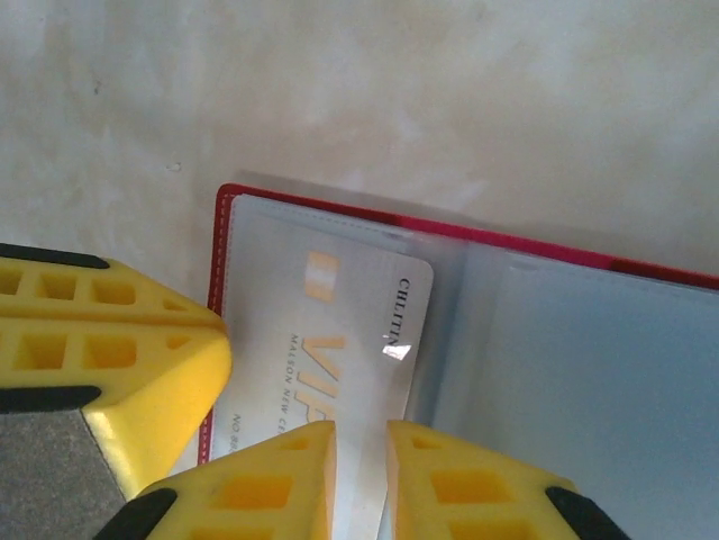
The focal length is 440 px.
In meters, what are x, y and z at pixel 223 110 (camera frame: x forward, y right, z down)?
(0.134, -0.042, -0.050)

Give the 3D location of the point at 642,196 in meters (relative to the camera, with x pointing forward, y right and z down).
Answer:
(0.079, 0.051, -0.014)

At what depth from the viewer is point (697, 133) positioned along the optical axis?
0.07m

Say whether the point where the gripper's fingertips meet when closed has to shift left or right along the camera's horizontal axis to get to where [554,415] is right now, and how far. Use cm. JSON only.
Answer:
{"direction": "right", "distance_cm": 3.8}

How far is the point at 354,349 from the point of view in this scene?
107 mm

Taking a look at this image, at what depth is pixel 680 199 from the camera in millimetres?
76

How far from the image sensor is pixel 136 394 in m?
0.09

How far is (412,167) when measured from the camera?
0.10 m

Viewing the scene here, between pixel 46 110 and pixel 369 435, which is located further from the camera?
pixel 46 110

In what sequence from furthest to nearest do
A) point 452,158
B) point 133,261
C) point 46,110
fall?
point 46,110 → point 133,261 → point 452,158

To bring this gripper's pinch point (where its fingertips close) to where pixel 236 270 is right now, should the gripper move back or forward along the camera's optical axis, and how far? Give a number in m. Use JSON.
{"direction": "forward", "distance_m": 0.034}

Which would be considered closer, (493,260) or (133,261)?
(493,260)

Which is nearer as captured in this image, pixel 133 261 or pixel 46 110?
pixel 133 261

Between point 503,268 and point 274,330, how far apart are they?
6.3 cm

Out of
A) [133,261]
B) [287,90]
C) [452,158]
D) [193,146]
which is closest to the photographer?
[452,158]

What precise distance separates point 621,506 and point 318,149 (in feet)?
0.34

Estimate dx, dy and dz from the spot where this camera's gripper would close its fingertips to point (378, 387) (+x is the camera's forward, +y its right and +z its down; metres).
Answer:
(0.010, 0.004, -0.009)

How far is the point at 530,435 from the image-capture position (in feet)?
0.29

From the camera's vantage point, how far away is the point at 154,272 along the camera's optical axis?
0.16 m

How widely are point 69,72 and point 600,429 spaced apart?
221 millimetres

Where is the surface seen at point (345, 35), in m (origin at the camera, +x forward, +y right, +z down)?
(0.109, -0.004, -0.060)

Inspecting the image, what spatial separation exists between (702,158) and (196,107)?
133 mm

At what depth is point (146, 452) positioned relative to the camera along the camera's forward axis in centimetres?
9.1

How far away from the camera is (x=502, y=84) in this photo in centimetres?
9.1

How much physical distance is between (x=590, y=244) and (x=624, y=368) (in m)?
0.02

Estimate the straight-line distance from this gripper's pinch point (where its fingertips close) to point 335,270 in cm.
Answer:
4.0
